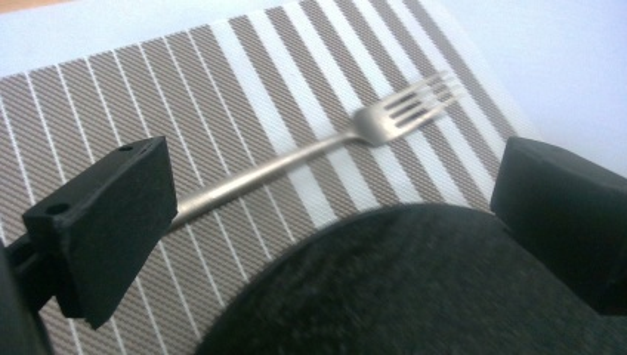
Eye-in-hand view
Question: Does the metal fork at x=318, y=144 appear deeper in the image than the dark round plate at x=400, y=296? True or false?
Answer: True

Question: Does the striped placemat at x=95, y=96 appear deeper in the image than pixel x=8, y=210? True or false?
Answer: True

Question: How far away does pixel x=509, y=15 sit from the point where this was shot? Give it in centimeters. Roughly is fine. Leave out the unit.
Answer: 22

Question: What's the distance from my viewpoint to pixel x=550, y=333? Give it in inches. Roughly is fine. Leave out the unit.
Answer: 5

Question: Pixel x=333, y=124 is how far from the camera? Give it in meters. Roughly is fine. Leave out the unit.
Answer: 0.17

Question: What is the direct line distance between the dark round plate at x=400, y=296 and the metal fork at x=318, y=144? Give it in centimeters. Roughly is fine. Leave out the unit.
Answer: 8

